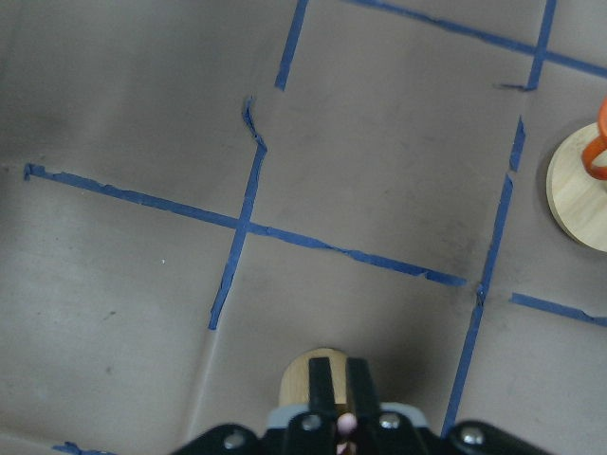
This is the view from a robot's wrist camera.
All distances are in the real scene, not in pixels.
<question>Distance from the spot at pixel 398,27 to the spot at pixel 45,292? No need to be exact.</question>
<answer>0.41 meters</answer>
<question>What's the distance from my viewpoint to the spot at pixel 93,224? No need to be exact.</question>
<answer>0.40 meters</answer>
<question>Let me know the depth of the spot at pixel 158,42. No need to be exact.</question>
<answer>0.41 meters</answer>
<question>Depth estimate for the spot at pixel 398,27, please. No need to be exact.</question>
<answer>0.42 meters</answer>
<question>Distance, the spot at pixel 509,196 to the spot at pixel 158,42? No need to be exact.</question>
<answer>0.36 meters</answer>
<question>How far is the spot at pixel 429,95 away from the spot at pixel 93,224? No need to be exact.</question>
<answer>0.34 meters</answer>
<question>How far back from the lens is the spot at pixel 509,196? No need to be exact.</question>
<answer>0.42 meters</answer>
